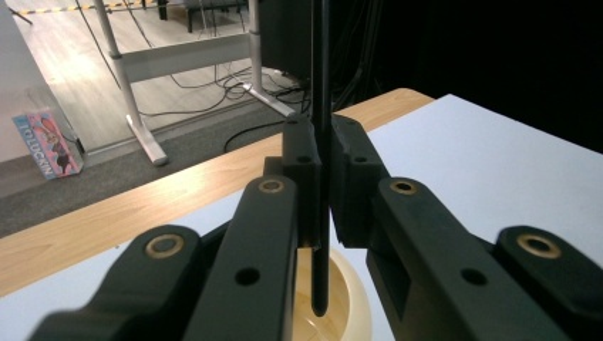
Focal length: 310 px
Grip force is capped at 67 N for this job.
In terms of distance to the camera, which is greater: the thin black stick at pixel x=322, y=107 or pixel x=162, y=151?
pixel x=162, y=151
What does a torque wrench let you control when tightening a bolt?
The tightening torque applied
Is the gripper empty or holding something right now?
Holding something
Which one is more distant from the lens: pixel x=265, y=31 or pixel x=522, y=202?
pixel x=265, y=31
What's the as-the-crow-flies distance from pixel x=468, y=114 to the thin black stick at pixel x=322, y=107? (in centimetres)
52.0 centimetres
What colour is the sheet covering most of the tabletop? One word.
White
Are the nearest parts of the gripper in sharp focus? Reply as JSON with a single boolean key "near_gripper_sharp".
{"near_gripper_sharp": false}
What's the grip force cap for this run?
The grip force is capped at 67 N.
